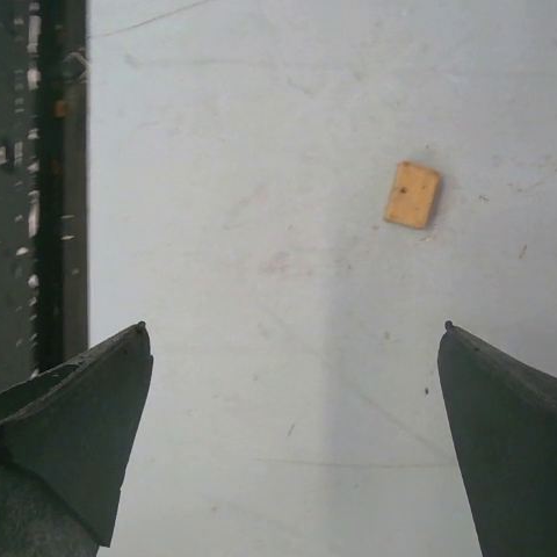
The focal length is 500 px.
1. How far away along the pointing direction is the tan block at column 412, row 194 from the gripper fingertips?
12.0 centimetres
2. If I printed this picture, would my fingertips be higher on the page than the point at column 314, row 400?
yes
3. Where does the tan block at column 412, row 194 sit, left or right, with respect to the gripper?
right
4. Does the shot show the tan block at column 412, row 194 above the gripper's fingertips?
yes
